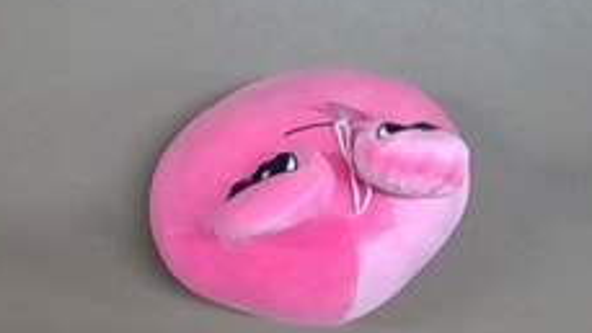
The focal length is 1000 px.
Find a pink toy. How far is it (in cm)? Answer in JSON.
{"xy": [308, 192], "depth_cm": 49.8}
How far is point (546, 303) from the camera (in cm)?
67.7
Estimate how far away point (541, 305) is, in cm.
67.8
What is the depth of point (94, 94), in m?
0.66
